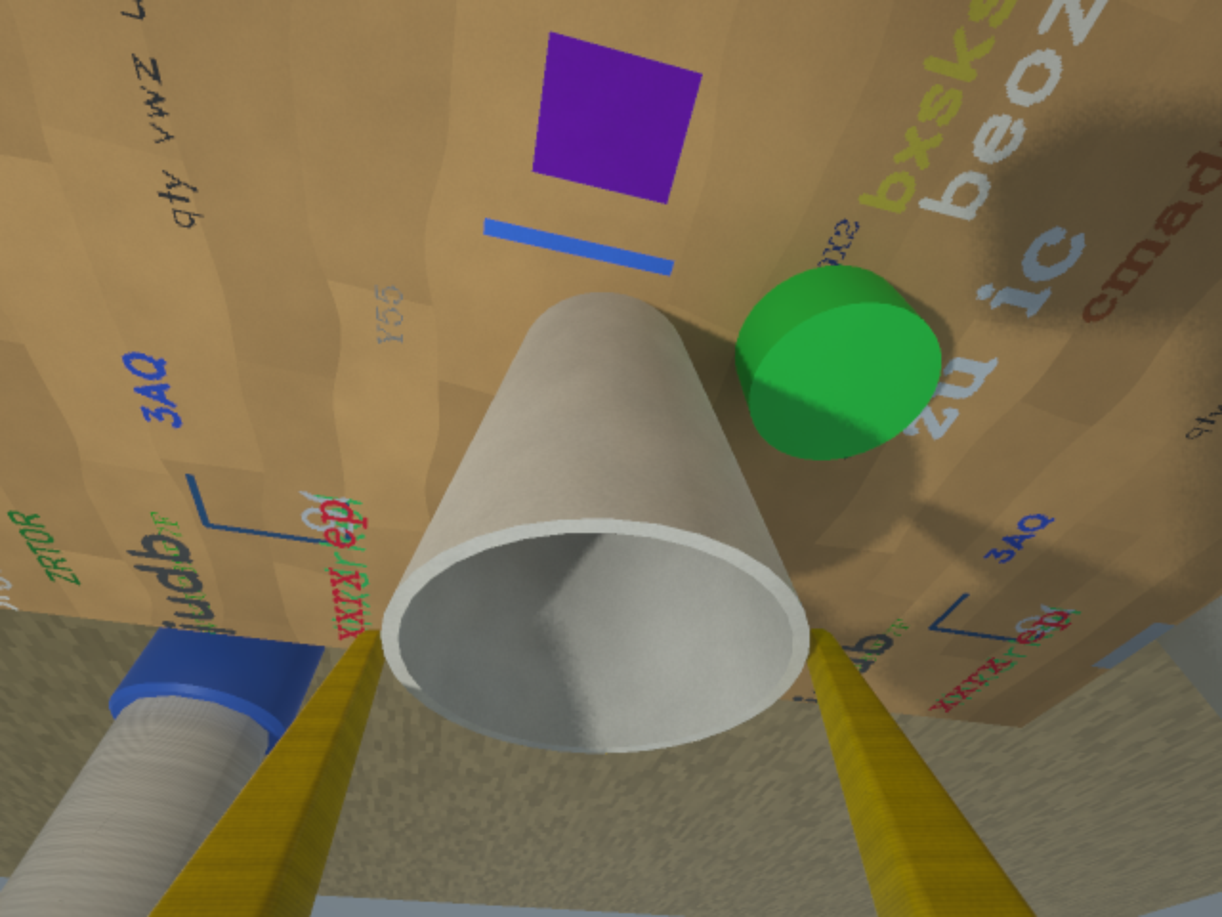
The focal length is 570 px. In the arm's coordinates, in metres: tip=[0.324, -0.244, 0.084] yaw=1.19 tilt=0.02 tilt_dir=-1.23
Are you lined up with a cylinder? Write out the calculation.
Cylinder: at (835, 363)
Where the gripper would land: (602, 397)
Gap right in the image ≈ 0.064 m
Gap up in the image ≈ 0.028 m
Image right, in the arm's axes = (cos(yaw), sin(yaw)) = (cos(1.19), sin(1.19)) = (0.372, 0.928)
Image up, in the arm's axes = (-sin(yaw), cos(yaw)) = (-0.928, 0.372)
Move = gap right * image right + gap up * image up = 0.064 * (0.372, 0.928) + 0.028 * (-0.928, 0.372) = (-0.002, 0.070) m
Target = tip + move = (0.324, -0.244) + (-0.002, 0.070) = (0.322, -0.174) m
Distance to move = sqrt((-0.002)^2 + 0.070^2) = 0.070 m
Lined up (within 0.02 m)? 0.070 >= 0.02, so no
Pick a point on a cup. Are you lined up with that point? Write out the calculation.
Cup: at (598, 600)
Where the gripper would land: (602, 397)
Gap right in the image ≈ 0.000 m
Gap up in the image ≈ -0.024 m
Image right, in the arm's axes = (cos(yaw), sin(yaw)) = (cos(1.19), sin(1.19)) = (0.372, 0.928)
Image up, in the arm's axes = (-sin(yaw), cos(yaw)) = (-0.928, 0.372)
Move = gap right * image right + gap up * image up = 0.000 * (0.372, 0.928) + (-0.024) * (-0.928, 0.372) = (0.022, -0.009) m
Target = tip + move = (0.324, -0.244) + (0.022, -0.009) = (0.346, -0.253) m
Distance to move = sqrt(0.022^2 + (-0.009)^2) = 0.024 m
Lined up (within 0.02 m)? 0.024 >= 0.02, so no
